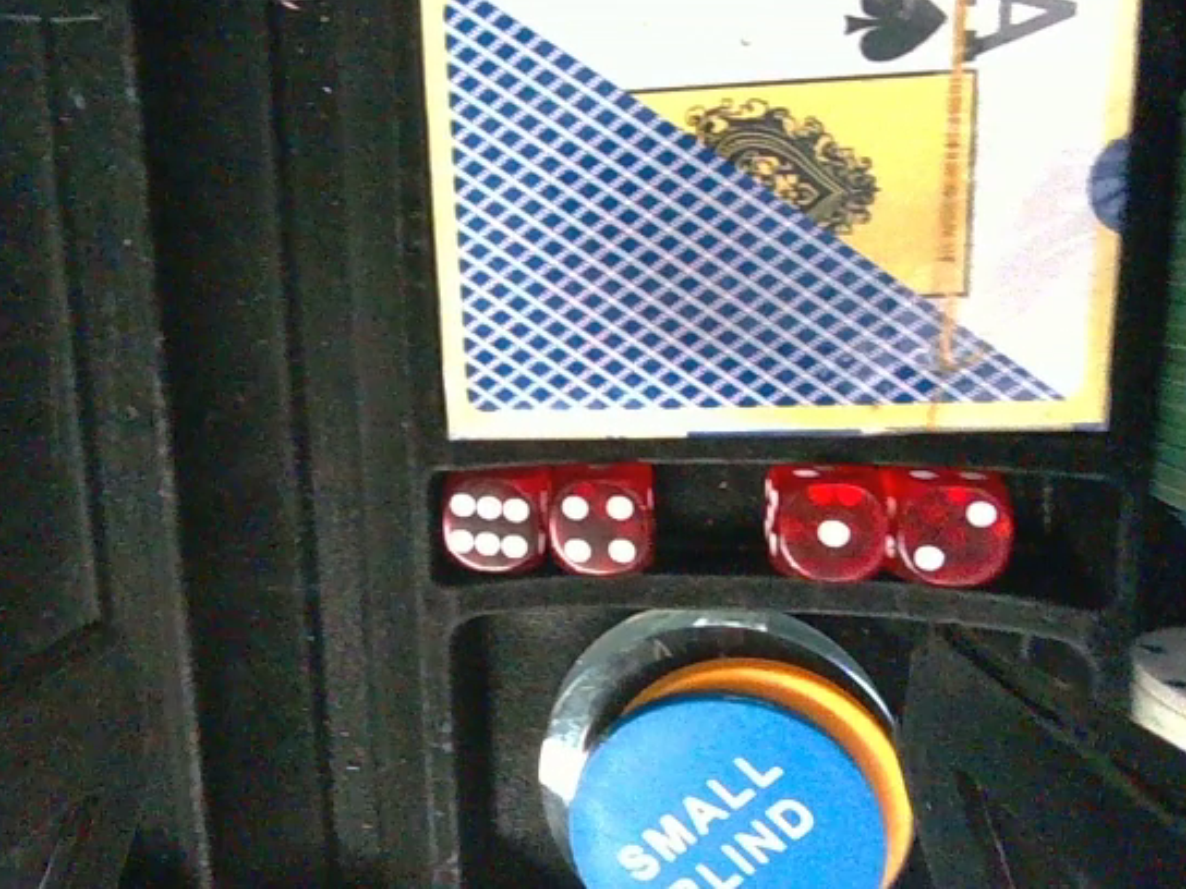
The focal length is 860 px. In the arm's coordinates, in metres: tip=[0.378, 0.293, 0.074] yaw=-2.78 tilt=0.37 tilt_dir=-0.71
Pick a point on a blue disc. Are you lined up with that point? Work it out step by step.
Blue disc: pixel (713, 789)
Going straight down, the gripper lands at: (570, 551)
Gap right in the picture ~ 0.024 m
Gap up in the picture ~ -0.037 m
Picture right, in the arm's axes = (cos(yaw), sin(yaw)) = (cos(-2.78), sin(-2.78)) = (-0.935, -0.354)
Picture up, in the arm's axes = (-sin(yaw), cos(yaw)) = (0.354, -0.935)
Move = gap right * picture right + gap up * picture up = 0.024 * (-0.935, -0.354) + (-0.037) * (0.354, -0.935) = (-0.036, 0.026) m
Target = tip + move = (0.378, 0.293) + (-0.036, 0.026) = (0.342, 0.319) m
Distance to move = sqrt((-0.036)**2 + 0.026**2) = 0.044 m
Lined up (within 0.02 m)? 0.044 >= 0.02, so no
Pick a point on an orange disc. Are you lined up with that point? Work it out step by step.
Orange disc: pixel (790, 687)
Going straight down, the gripper lands at: (570, 551)
Gap right in the picture ~ 0.035 m
Gap up in the picture ~ -0.021 m
Picture right, in the arm's axes = (cos(yaw), sin(yaw)) = (cos(-2.78), sin(-2.78)) = (-0.935, -0.354)
Picture up, in the arm's axes = (-sin(yaw), cos(yaw)) = (0.354, -0.935)
Move = gap right * picture right + gap up * picture up = 0.035 * (-0.935, -0.354) + (-0.021) * (0.354, -0.935) = (-0.040, 0.007) m
Target = tip + move = (0.378, 0.293) + (-0.040, 0.007) = (0.338, 0.300) m
Distance to move = sqrt((-0.040)**2 + 0.007**2) = 0.041 m
Lined up (within 0.02 m)? 0.041 >= 0.02, so no
